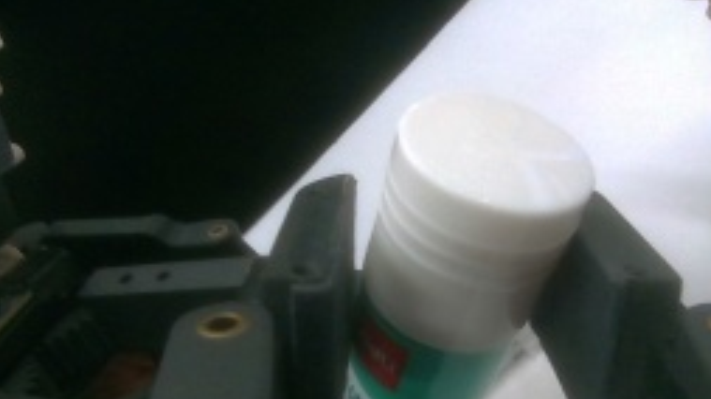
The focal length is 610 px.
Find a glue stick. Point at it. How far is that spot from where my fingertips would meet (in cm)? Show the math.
Where the fingertips would meet: pixel (434, 230), depth ≈ 11.2 cm
Glue stick: pixel (490, 184), depth ≈ 7.5 cm
Ahead = object depth - fingertip depth = 7.5 - 11.2 = -3.7 cm
Right of the fingertips ≈ 0.4 cm
Down from the fingertips ≈ -0.8 cm
Distance = sqrt(ahead^2 + right^2 + down^2) = sqrt((-3.7)^2 + 0.4^2 + (-0.8)^2) = 3.8 cm
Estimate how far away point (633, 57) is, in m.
0.34
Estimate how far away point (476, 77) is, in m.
0.44
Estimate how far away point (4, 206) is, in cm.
14.1
